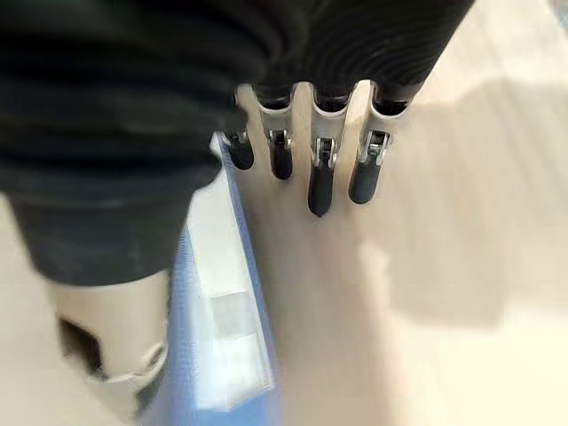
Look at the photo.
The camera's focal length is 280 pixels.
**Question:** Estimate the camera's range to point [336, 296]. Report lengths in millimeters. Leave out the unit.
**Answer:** 161

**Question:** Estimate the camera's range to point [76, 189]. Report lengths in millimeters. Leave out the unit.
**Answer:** 54

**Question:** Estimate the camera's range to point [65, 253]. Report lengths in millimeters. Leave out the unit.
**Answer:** 63

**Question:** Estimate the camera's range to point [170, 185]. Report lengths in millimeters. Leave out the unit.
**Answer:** 62

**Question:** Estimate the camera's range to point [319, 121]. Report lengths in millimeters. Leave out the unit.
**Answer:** 118

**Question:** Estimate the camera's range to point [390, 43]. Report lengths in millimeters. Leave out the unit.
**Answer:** 67

